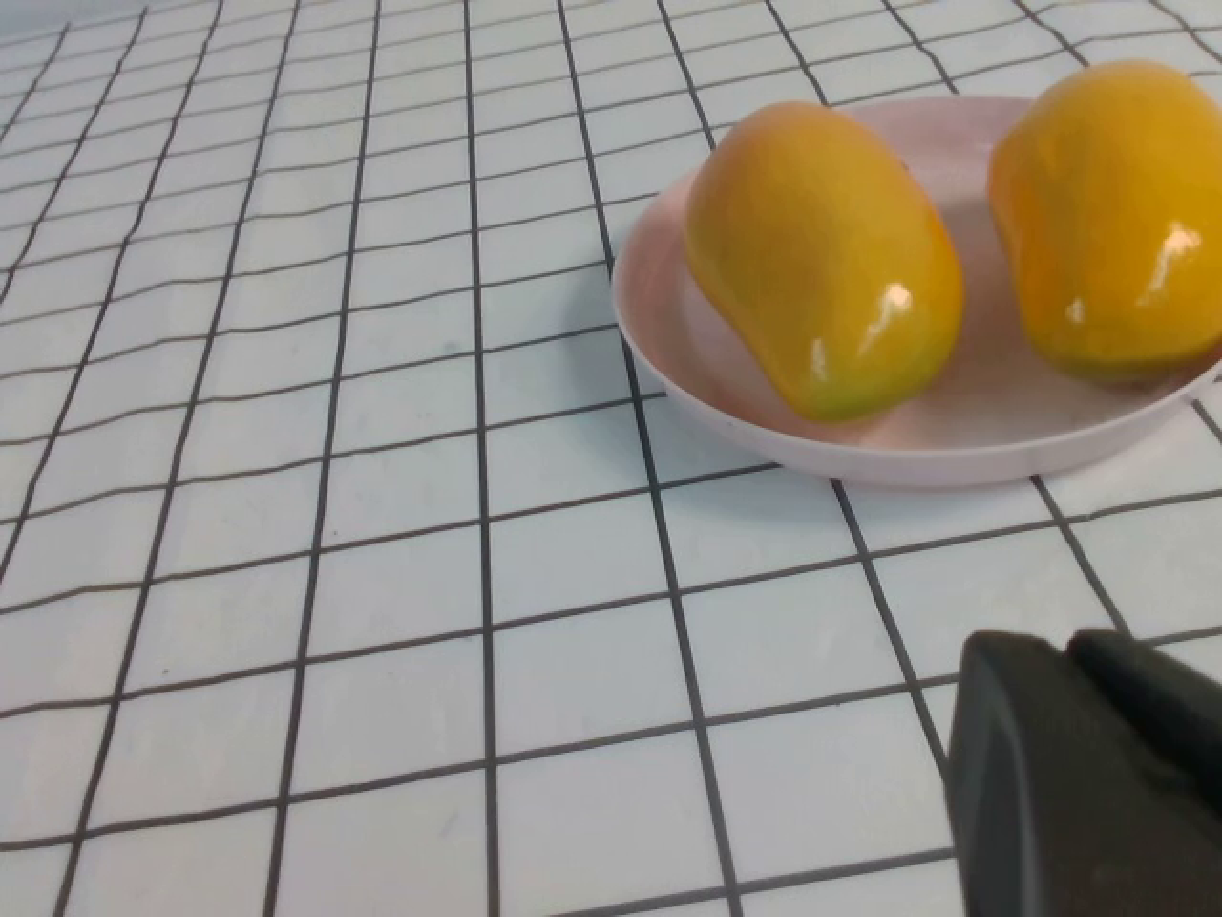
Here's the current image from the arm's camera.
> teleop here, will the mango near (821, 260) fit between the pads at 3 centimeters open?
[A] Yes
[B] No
B
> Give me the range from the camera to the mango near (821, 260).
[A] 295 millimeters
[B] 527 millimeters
A
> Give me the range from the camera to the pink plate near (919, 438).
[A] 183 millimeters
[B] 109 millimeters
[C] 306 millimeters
C
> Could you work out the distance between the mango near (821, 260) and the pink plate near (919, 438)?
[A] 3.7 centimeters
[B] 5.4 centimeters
B
